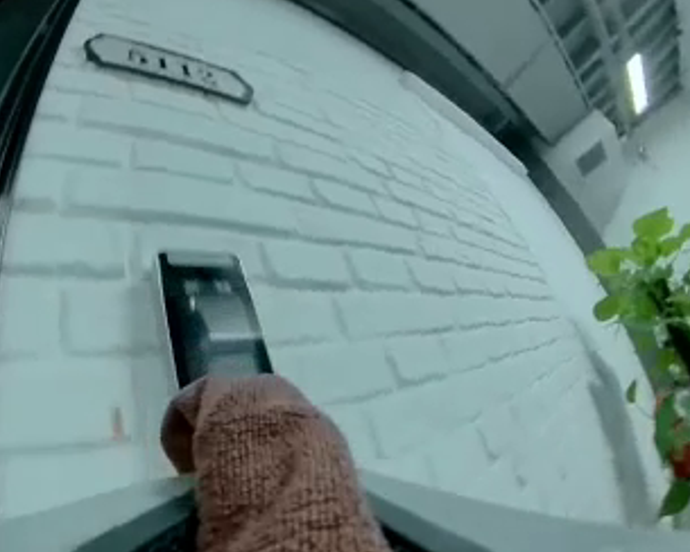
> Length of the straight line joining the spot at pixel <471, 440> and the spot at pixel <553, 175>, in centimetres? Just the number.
335.3
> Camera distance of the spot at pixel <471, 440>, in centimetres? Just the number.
39.3
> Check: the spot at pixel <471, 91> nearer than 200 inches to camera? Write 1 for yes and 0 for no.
1
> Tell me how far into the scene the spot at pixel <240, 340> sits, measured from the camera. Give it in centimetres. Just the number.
22.7
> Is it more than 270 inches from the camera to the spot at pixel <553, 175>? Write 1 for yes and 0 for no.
0
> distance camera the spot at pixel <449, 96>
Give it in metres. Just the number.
2.581
